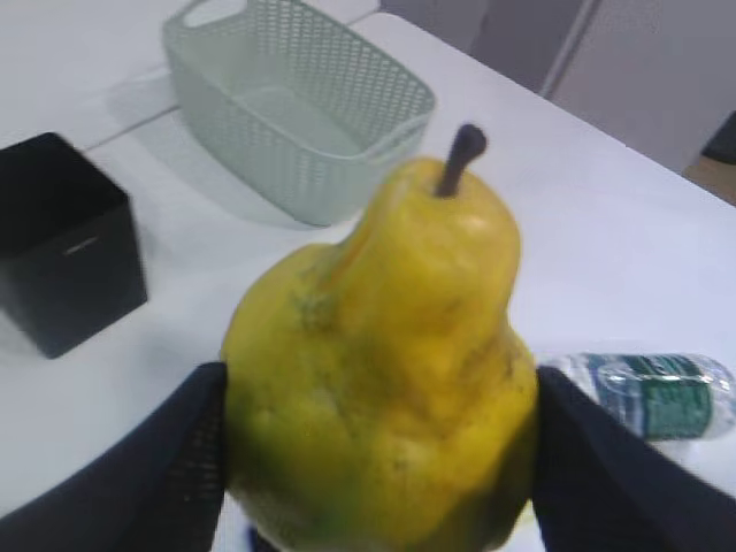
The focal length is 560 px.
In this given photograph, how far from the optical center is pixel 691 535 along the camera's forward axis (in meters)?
0.063

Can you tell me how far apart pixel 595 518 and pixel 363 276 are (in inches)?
1.80

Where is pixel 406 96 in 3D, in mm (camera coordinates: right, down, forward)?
(33, -142, 498)

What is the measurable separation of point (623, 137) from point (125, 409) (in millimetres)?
1476

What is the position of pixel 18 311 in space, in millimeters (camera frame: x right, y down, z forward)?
(-197, 30, 321)

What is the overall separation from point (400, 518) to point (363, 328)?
0.032 metres

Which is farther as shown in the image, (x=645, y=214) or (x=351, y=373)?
(x=645, y=214)

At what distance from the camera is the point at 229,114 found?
1.408ft

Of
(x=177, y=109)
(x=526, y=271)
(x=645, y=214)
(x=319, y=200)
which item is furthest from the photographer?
(x=645, y=214)

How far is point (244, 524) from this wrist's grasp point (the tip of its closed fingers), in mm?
236

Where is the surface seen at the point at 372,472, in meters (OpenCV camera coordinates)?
(0.000, 0.034, 0.091)

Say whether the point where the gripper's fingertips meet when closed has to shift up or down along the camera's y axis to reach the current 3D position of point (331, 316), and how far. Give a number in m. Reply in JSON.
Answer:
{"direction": "up", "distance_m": 0.022}

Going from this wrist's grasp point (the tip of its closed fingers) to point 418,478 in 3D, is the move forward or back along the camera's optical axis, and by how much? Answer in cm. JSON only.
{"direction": "back", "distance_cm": 2.9}

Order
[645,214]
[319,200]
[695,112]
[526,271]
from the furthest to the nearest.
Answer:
[695,112]
[645,214]
[526,271]
[319,200]

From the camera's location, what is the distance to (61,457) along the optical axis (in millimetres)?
325

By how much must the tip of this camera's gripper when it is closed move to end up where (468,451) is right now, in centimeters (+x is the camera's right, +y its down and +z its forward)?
(1.4, 0.0, -2.6)

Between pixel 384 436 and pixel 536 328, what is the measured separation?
0.392 meters

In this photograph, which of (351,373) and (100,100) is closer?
(351,373)

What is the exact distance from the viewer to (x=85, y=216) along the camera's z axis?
1.006 ft

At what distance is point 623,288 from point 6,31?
0.631 m

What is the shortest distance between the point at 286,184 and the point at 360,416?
364 millimetres

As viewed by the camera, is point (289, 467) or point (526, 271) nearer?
point (289, 467)

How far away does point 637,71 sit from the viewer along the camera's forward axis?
1380 mm

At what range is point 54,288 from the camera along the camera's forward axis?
0.317 metres

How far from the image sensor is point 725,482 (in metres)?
0.405

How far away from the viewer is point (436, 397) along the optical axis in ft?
0.295

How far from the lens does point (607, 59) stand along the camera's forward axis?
138.6 cm
